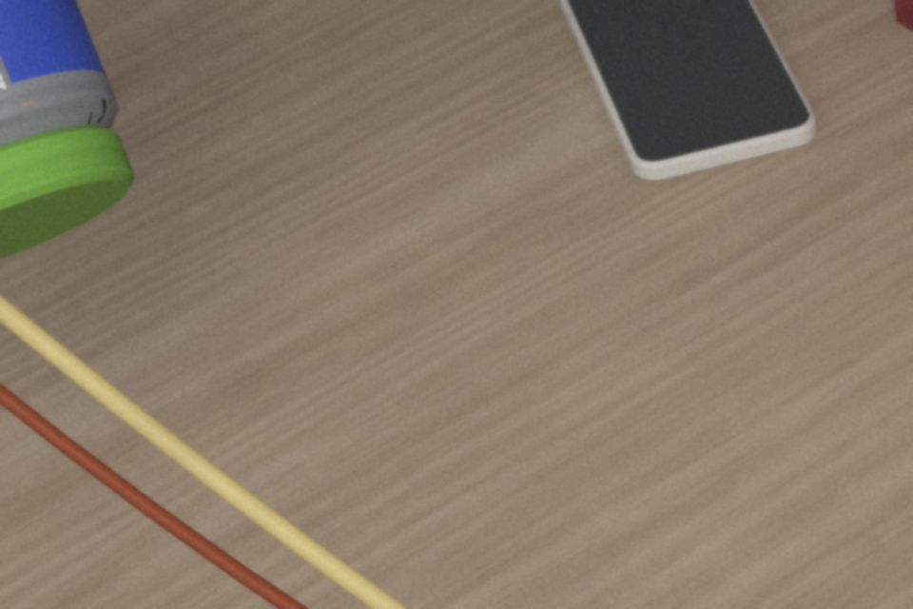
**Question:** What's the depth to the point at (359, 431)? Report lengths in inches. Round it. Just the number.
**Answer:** 42

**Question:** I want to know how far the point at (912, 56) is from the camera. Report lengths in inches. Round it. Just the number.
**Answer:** 47

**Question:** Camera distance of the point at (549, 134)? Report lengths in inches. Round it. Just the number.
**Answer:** 46

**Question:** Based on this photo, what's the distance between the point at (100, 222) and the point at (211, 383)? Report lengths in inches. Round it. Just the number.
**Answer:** 5

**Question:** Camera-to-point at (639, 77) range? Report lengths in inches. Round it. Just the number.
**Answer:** 47

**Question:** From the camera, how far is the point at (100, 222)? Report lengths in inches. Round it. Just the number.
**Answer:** 46

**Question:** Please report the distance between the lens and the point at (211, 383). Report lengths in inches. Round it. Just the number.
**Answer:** 43

